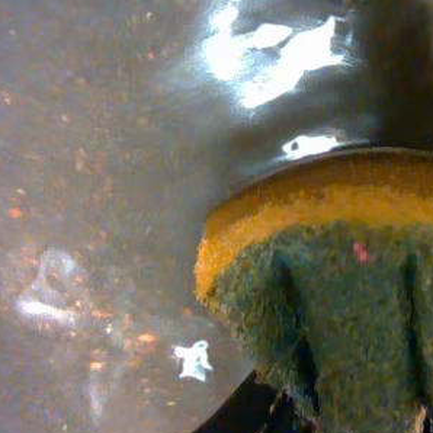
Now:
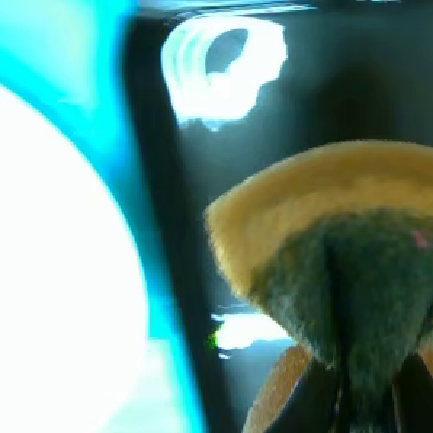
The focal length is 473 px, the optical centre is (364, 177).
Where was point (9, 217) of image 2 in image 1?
out of view
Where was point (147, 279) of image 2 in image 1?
out of view
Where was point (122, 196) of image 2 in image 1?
out of view
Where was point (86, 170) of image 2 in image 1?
out of view
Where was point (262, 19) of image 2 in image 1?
out of view
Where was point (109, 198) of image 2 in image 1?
out of view
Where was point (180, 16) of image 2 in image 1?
out of view
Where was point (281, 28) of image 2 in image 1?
out of view
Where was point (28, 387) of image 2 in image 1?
out of view
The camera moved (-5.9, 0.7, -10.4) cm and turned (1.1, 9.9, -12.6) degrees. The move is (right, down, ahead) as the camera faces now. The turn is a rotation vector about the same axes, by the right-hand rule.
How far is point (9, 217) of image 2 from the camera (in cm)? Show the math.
Same point in image 1: out of view, so can't triangulate
Estimated depth ≈ 18.3 cm
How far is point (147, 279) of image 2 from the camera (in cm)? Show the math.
Same point in image 1: out of view, so can't triangulate
Estimated depth ≈ 19.7 cm
